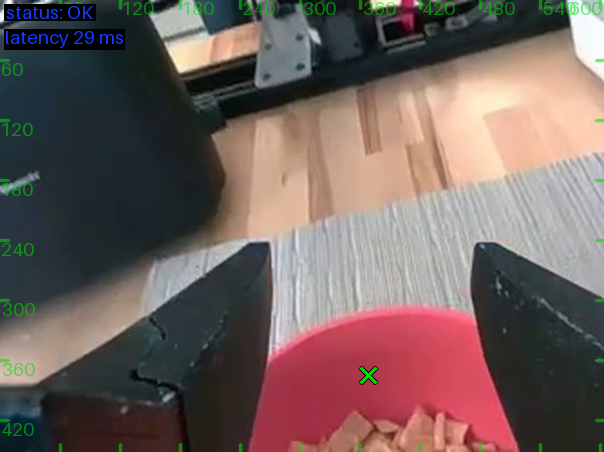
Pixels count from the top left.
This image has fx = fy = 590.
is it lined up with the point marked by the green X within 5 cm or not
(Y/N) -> N
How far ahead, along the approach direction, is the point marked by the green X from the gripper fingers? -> roughly 10.3 cm
